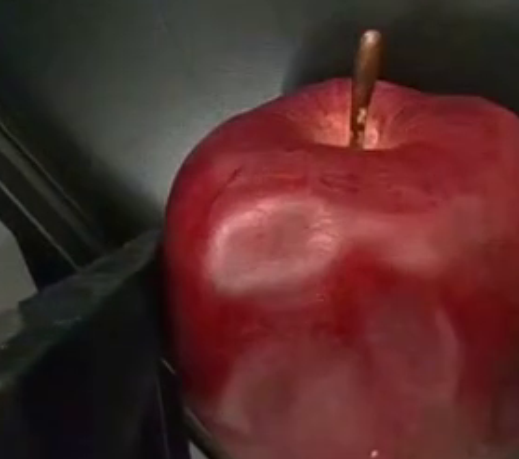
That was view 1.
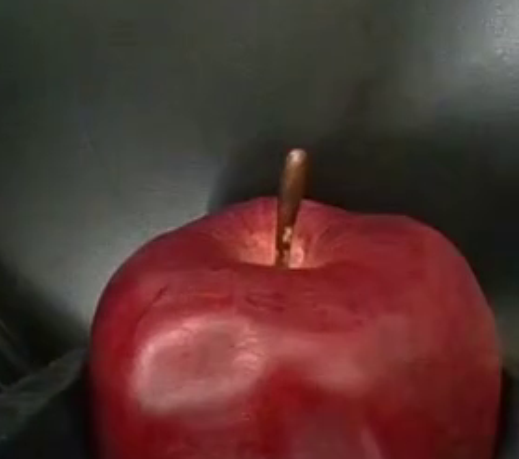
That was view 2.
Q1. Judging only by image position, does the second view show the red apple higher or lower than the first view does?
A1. lower

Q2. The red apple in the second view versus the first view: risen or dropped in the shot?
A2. dropped

